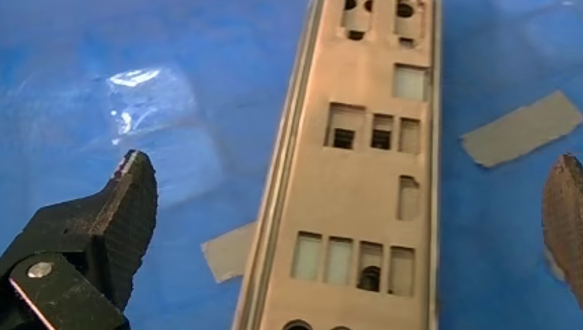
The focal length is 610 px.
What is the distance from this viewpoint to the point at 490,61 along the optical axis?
0.771 feet

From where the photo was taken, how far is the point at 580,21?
0.25m

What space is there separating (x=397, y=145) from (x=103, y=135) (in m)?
0.10

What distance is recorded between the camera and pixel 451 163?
20.7 centimetres

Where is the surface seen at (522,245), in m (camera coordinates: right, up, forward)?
(0.073, -0.025, 0.188)

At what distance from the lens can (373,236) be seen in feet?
0.53

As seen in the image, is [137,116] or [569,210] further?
[137,116]

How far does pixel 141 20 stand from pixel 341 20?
0.295ft

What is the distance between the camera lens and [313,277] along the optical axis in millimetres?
155

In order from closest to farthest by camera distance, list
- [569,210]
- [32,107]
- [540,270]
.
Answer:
[569,210] < [540,270] < [32,107]

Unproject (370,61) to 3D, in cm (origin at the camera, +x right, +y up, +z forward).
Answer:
(2.6, 3.4, 19.8)

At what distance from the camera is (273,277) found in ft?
0.50

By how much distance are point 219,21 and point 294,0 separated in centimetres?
3.4

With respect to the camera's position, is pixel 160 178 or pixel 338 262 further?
pixel 160 178

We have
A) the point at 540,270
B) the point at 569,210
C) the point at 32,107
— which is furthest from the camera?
the point at 32,107

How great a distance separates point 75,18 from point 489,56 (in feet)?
0.56

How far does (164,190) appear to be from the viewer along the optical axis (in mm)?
203

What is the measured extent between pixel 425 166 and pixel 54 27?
0.16m

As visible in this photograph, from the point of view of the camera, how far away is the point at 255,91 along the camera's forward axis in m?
0.23

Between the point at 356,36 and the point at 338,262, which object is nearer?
the point at 338,262

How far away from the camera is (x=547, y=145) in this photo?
0.21 meters

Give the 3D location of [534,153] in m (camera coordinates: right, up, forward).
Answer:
(0.086, 0.004, 0.209)

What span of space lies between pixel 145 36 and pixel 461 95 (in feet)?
0.42
